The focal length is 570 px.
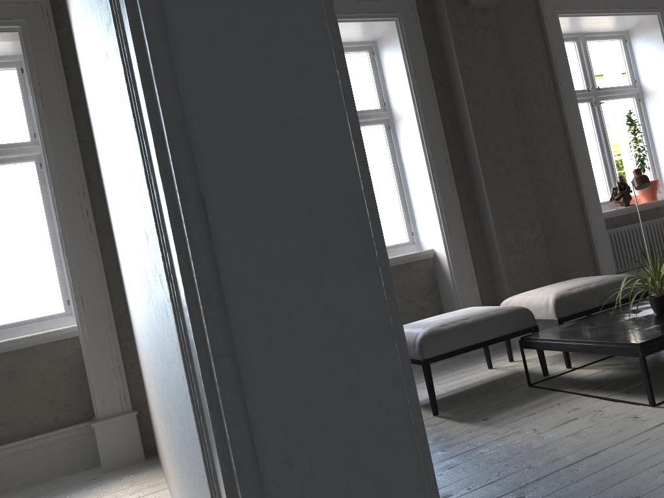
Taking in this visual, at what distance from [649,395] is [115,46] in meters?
2.55

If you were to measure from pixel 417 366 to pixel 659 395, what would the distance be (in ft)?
6.90

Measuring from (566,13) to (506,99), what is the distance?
1346 millimetres

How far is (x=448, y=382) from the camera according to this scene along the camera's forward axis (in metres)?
3.86

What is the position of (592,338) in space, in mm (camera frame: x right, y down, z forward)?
(1201, 453, 2919)

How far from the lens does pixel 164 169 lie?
592 mm

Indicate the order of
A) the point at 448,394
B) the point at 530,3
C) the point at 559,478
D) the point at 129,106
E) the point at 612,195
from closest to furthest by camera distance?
the point at 129,106 → the point at 559,478 → the point at 448,394 → the point at 530,3 → the point at 612,195

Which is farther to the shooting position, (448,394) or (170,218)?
(448,394)

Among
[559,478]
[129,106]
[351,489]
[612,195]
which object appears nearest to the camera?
[351,489]

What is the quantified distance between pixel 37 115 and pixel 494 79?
336 centimetres

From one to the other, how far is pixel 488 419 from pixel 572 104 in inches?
136

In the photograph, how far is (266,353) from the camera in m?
0.56

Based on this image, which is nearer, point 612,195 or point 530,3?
point 530,3

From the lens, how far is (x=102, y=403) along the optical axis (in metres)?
3.49

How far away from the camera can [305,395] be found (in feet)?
1.89

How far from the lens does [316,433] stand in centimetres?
58

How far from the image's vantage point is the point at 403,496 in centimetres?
61

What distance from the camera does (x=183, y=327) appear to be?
0.68 metres

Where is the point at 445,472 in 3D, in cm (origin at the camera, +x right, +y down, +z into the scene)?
(37, 92, 236)

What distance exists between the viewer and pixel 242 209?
57cm

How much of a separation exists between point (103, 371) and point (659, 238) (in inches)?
203

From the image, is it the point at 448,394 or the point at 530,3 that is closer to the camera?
the point at 448,394

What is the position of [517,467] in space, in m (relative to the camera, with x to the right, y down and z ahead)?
(0.63, 0.86, 2.25)
